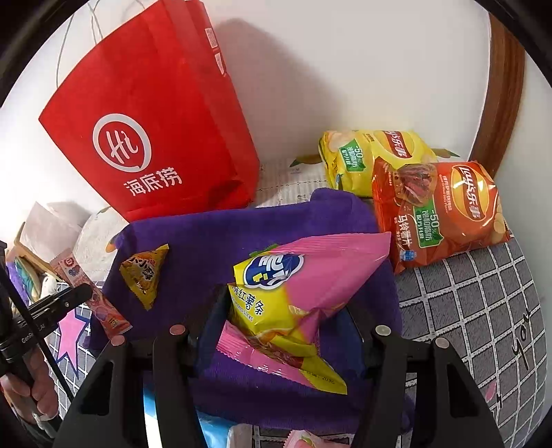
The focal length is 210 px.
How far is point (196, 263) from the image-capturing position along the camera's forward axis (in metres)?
0.243

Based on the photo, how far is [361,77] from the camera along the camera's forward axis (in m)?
0.224

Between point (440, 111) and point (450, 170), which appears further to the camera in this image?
point (440, 111)

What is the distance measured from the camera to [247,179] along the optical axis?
25.7 cm

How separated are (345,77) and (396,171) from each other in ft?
0.543

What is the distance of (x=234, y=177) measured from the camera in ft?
0.754

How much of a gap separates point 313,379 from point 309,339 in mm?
32

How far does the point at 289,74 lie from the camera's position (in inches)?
8.96

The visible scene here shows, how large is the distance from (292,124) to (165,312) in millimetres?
313

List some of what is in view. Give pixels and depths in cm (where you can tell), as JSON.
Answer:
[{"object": "tall red shopping bag", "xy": [148, 120], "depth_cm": 15.2}, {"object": "purple towel", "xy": [206, 234], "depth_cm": 24.9}, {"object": "stick packet", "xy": [100, 303]}, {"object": "yellow chips bag", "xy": [373, 155], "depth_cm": 22.5}, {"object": "orange chips bag", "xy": [438, 210], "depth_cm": 16.7}, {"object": "grid-patterned cloth", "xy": [465, 293]}]

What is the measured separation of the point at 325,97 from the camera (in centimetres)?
25.5

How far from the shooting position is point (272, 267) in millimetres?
98

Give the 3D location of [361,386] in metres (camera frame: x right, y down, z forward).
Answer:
(0.063, 0.117, 0.124)

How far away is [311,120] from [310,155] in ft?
0.203

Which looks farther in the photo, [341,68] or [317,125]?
[317,125]

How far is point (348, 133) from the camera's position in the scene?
0.814 ft

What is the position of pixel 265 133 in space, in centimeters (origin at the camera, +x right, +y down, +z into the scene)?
(-2.4, -15.8, 30.5)

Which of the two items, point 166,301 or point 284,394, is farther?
point 166,301
